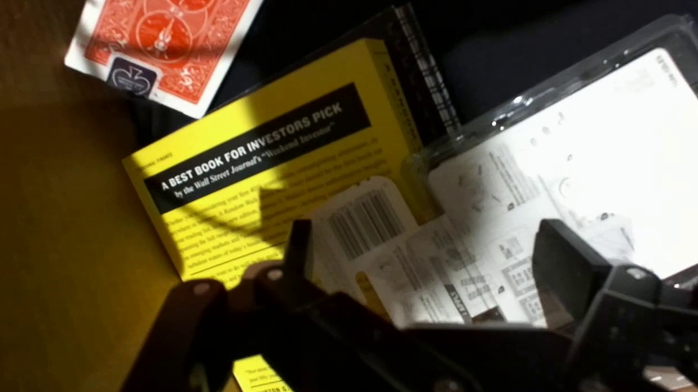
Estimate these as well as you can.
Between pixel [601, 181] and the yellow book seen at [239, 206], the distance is 6.3 in.
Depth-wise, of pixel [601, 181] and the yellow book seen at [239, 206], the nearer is pixel [601, 181].
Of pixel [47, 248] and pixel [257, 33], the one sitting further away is pixel [257, 33].
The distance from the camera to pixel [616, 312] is 3.7 in.
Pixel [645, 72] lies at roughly 6.6 in from the camera.
